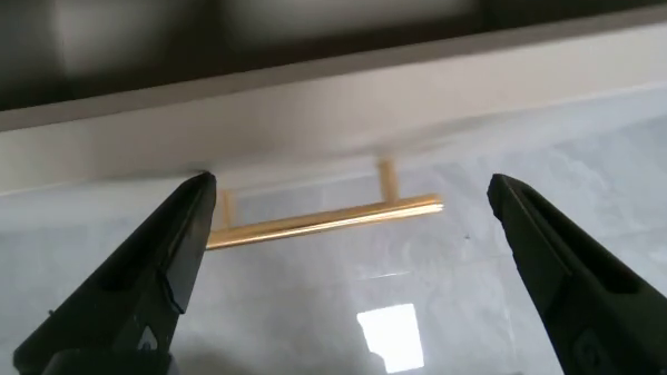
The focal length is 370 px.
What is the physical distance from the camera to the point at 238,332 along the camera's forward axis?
0.629 metres

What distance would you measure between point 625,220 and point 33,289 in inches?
41.56

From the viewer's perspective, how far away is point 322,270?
0.634 metres

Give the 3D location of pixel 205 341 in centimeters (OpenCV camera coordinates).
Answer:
(-22.4, 26.8, 62.5)

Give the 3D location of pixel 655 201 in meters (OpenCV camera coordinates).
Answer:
(0.576, 0.026, 0.656)

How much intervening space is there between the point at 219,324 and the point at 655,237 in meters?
0.789

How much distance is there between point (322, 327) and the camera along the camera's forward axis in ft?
2.092

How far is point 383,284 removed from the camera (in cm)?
64.2

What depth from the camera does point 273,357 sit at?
2.080 ft

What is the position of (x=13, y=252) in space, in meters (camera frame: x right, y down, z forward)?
(-0.563, 0.114, 0.624)

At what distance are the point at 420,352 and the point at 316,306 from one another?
20.4 centimetres

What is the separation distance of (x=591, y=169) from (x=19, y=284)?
1035mm

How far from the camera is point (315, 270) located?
634 millimetres

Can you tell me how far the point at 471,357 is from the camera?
0.652 meters

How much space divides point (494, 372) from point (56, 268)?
0.802 meters

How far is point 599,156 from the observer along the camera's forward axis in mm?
658

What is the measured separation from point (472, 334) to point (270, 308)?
0.366 m

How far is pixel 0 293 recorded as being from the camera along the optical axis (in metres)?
0.623
